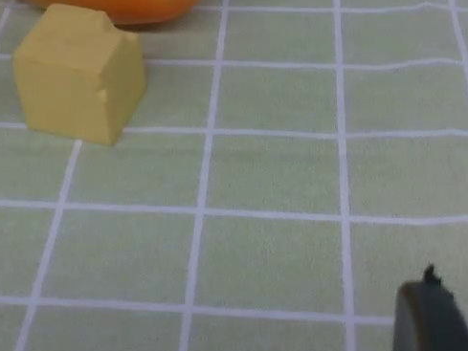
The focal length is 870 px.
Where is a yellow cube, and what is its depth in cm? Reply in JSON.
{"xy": [79, 64], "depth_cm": 29.9}
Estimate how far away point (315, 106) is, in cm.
32.8
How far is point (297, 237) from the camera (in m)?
0.282
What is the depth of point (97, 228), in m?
0.291
